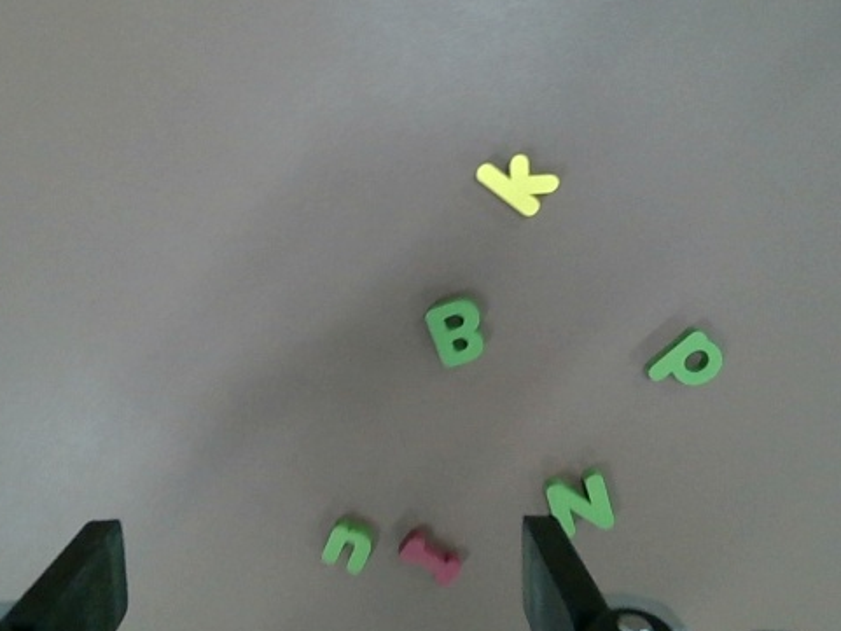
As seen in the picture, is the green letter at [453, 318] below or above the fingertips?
Above.
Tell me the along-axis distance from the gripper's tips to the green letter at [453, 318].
17.1 centimetres.
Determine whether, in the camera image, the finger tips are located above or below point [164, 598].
Above.
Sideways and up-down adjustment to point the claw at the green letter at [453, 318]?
Right 5.4 centimetres / up 2.2 centimetres.
